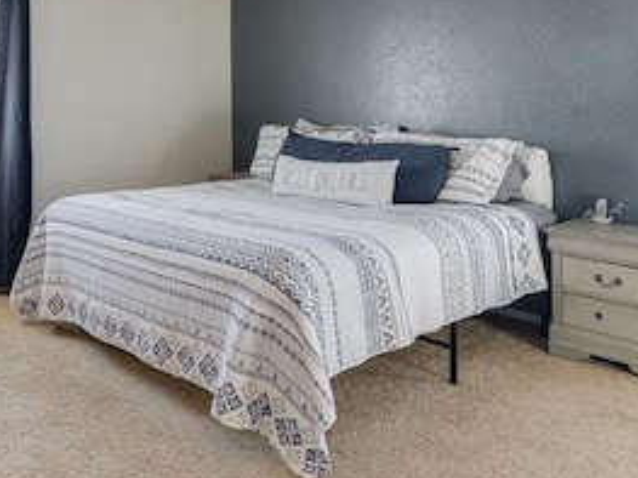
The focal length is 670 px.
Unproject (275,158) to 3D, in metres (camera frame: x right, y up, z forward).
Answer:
(-0.30, 0.53, 4.26)

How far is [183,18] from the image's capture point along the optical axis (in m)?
4.79

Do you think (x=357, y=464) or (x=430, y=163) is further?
(x=430, y=163)

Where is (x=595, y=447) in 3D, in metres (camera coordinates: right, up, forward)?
(0.91, -0.68, 2.57)

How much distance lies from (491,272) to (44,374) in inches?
78.1

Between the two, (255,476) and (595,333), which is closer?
(255,476)

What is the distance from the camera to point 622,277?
313cm

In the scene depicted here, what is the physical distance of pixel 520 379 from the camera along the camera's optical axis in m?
3.13

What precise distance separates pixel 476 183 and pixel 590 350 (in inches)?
34.7

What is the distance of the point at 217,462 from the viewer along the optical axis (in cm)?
229

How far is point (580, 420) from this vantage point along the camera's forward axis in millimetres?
2771

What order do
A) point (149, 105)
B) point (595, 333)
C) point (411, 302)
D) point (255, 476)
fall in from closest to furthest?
point (255, 476), point (411, 302), point (595, 333), point (149, 105)

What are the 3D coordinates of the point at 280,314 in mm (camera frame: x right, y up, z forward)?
(-140, -231, 2225)

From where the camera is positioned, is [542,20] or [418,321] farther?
[542,20]

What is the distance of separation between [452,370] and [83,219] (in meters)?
1.76

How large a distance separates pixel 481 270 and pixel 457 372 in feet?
1.48

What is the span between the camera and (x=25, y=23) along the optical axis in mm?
3742

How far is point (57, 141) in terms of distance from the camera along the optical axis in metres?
4.19

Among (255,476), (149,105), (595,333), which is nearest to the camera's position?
(255,476)

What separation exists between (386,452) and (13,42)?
308 centimetres

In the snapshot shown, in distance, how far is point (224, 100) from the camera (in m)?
5.22

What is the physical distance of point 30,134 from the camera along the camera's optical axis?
3911 mm

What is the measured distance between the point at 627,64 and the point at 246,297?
2.27 metres
